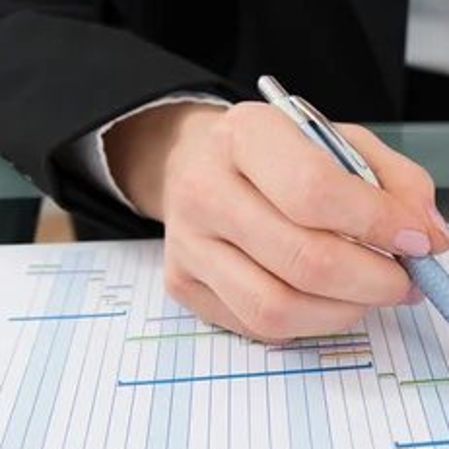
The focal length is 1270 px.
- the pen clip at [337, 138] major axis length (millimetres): 38
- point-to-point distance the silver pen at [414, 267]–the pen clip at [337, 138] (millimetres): 48
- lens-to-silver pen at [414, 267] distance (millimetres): 398
